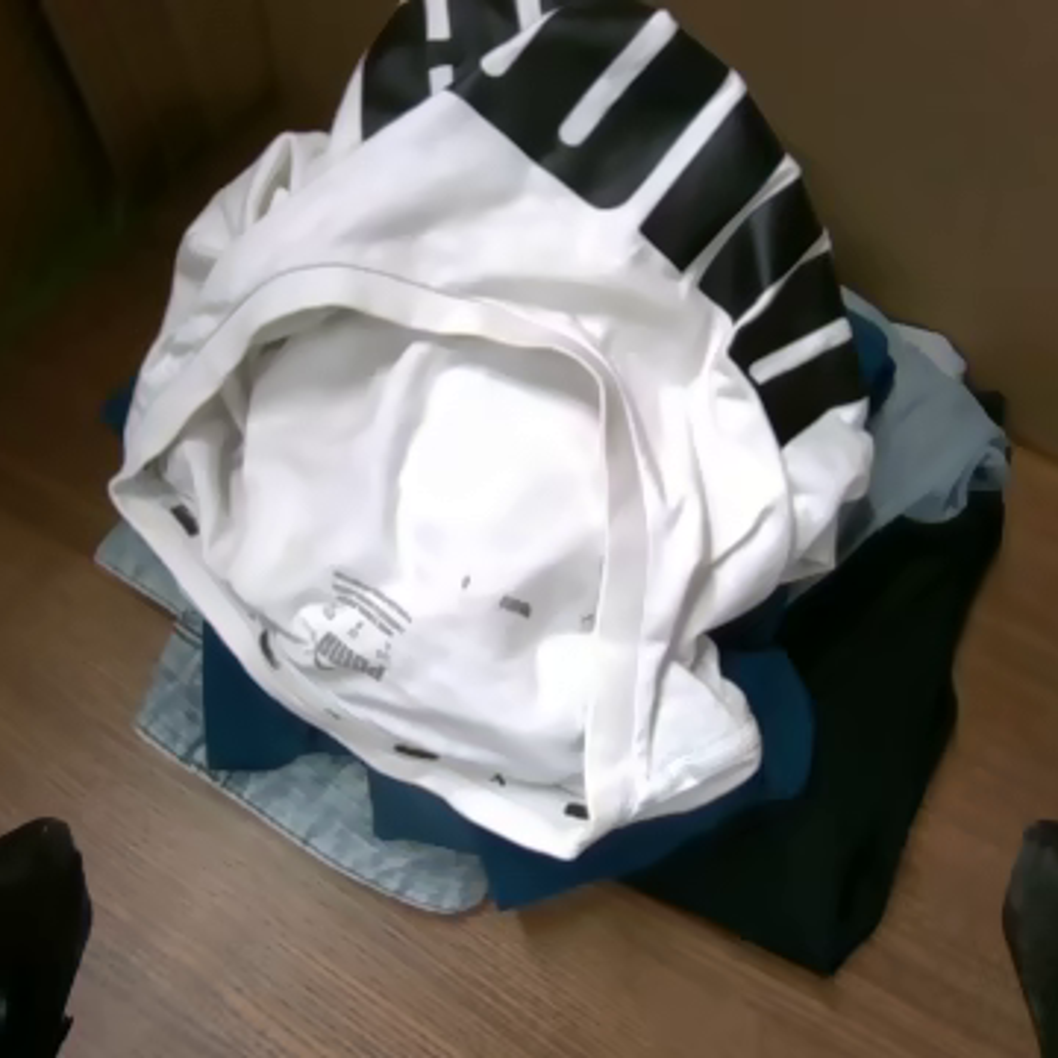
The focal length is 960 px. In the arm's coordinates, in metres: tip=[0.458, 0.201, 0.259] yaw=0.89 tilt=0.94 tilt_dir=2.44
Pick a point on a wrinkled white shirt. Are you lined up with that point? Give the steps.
Wrinkled white shirt: at (465, 504)
Going straight down, the gripper lands at: (516, 982)
Gap right in the picture ~ -0.019 m
Gap up in the picture ~ 0.119 m
Picture right, in the arm's axes = (cos(yaw), sin(yaw)) = (cos(0.89), sin(0.89)) = (0.629, 0.777)
Picture up, in the arm's axes = (-sin(yaw), cos(yaw)) = (-0.777, 0.629)
Move = gap right * picture right + gap up * picture up = -0.019 * (0.629, 0.777) + 0.119 * (-0.777, 0.629) = (-0.104, 0.060) m
New position = tip + move = (0.458, 0.201) + (-0.104, 0.060) = (0.354, 0.261) m
Length of the move = sqrt((-0.104)**2 + 0.060**2) = 0.120 m
Lined up (within 0.02 m)? 0.120 >= 0.02, so no
